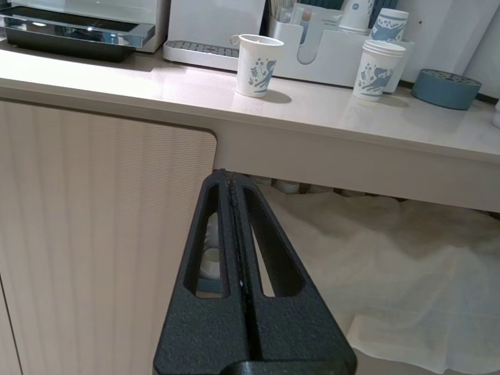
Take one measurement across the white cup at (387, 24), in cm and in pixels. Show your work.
True span ≈ 5.5 cm
Endpoints: (376, 21), (403, 30)
Apparent span = √((403 − 376)² + (30 − 21)²) = 28 px
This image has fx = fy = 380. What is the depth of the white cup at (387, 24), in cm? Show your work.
Depth = focal length × true span ÷ apparent span = 380 × 5.5 ÷ 28 = 74.6 cm
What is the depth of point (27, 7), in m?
0.749
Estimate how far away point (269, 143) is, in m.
0.598
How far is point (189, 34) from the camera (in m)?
0.810
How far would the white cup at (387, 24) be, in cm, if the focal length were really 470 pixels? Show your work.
Depth = focal length × true span ÷ apparent span = 470 × 5.5 ÷ 28 = 92.3 cm
